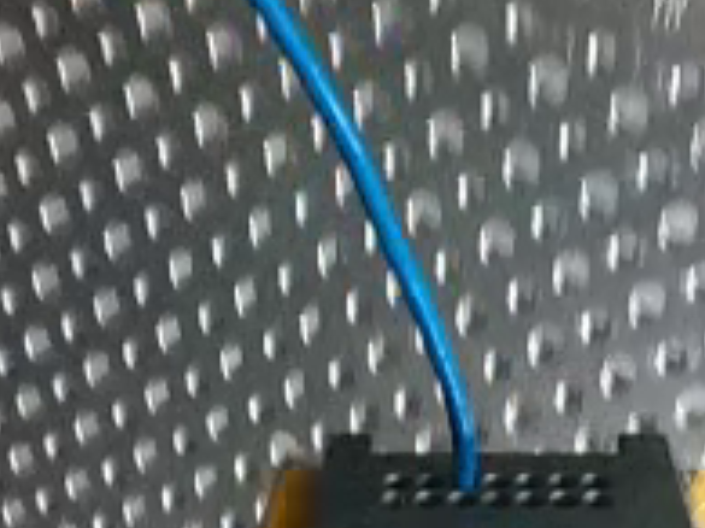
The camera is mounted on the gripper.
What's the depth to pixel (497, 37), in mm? 256
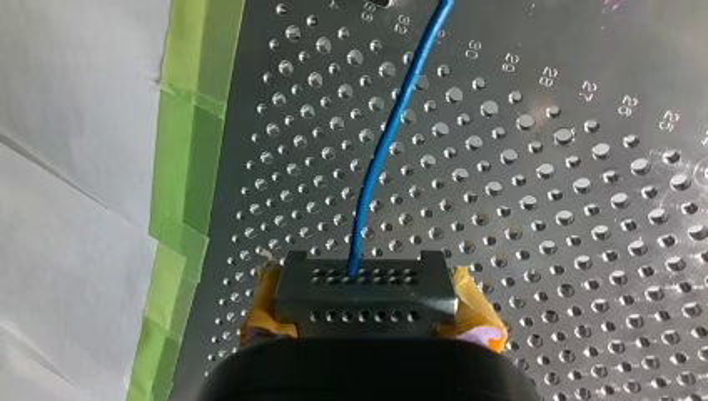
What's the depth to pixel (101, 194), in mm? 399
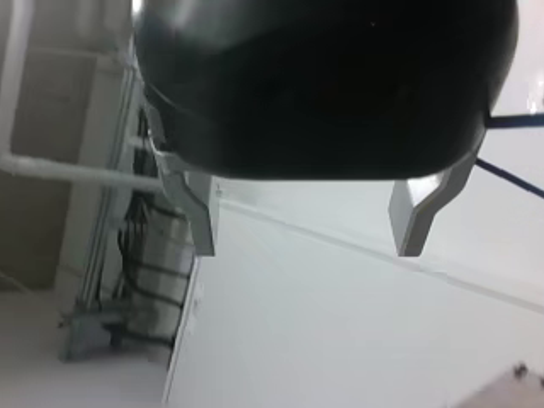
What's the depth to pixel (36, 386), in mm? 1552
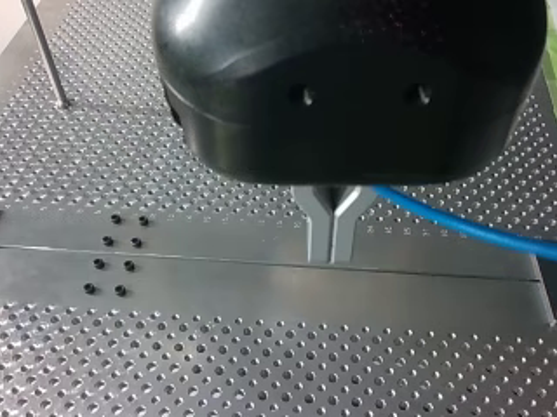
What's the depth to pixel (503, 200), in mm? 602
